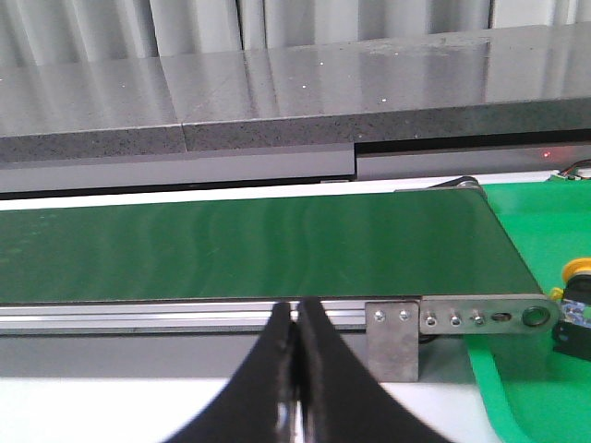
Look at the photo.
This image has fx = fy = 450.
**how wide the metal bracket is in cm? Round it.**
3 centimetres

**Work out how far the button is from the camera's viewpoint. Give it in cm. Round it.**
32 centimetres

